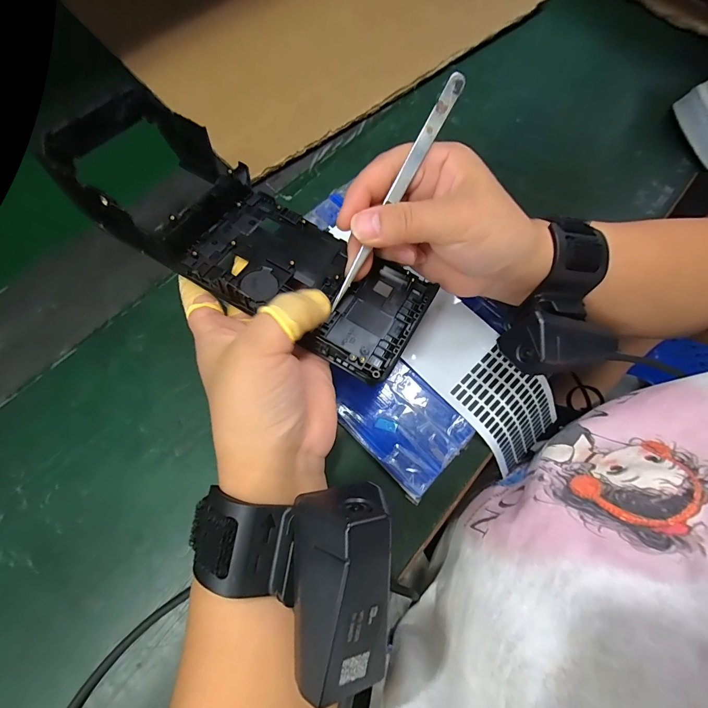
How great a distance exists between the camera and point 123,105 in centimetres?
20.6

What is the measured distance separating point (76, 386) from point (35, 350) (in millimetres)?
44

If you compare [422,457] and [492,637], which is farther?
[422,457]

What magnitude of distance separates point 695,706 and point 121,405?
0.983 feet

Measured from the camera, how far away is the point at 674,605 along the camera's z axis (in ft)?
0.407

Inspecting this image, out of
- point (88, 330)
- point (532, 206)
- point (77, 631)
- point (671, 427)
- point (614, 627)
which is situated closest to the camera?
point (614, 627)

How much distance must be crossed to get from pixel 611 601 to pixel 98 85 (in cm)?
62.8

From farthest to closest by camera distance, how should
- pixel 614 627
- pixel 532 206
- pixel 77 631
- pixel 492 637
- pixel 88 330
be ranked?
pixel 532 206 → pixel 88 330 → pixel 77 631 → pixel 492 637 → pixel 614 627

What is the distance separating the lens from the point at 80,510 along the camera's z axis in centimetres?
22.4

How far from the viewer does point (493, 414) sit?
0.792 feet

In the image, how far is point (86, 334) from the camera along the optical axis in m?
0.261

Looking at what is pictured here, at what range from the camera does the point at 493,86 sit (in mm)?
370

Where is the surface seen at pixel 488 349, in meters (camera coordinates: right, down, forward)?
(0.098, -0.003, 0.255)

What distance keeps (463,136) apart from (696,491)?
344mm

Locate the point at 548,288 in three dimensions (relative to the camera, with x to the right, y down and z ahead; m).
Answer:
(0.116, -0.039, 0.210)

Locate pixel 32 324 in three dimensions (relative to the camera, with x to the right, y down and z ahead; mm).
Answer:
(-237, -22, 259)

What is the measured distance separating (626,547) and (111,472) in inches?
11.28

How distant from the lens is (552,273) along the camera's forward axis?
20.4 cm

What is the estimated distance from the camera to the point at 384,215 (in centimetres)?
17.8

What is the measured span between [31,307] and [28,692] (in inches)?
9.44

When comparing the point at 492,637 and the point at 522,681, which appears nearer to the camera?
the point at 522,681

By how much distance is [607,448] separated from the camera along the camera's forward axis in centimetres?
19.7

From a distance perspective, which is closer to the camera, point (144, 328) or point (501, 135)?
point (144, 328)
